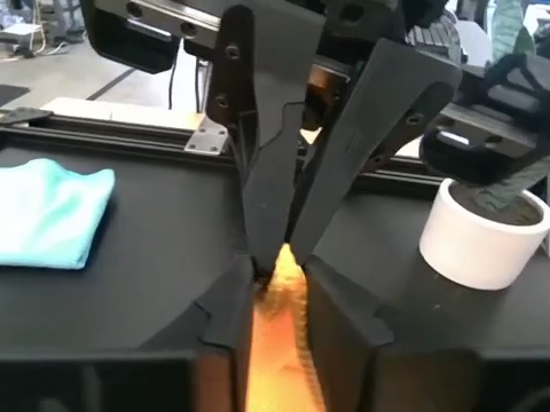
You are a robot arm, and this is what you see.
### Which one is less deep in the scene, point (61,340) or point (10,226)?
point (61,340)

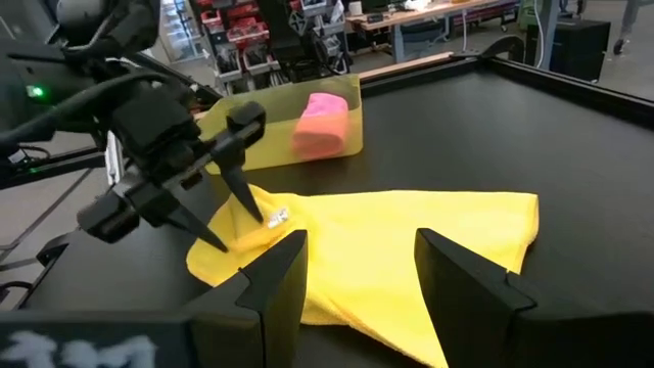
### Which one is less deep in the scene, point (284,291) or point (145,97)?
point (284,291)

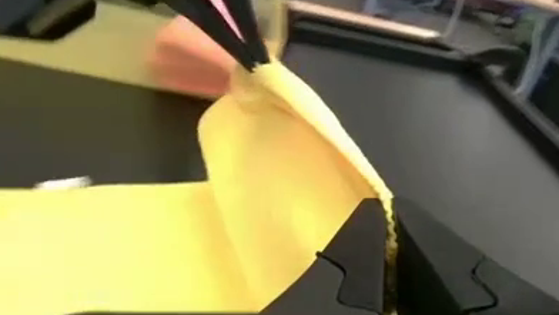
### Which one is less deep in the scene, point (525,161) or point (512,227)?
point (512,227)

